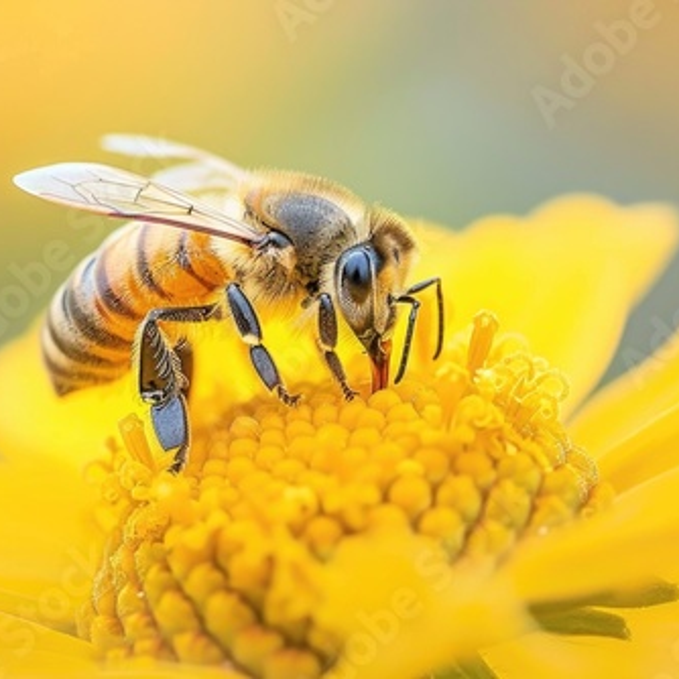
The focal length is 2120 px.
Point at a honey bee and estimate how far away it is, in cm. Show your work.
Position in the image: (218, 273)
Edge pixels: (55, 293), (438, 281)
Apparent size = sqrt((438 - 55)**2 + (293 - 281)**2) = 383 px
Real size ~ 1.2 cm
Depth = focal length * real size / apparent size = 2120 * 1.2 / 383 = 6.6 cm
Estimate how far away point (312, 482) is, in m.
0.061
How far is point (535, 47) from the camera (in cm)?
9.3
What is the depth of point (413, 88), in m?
0.093
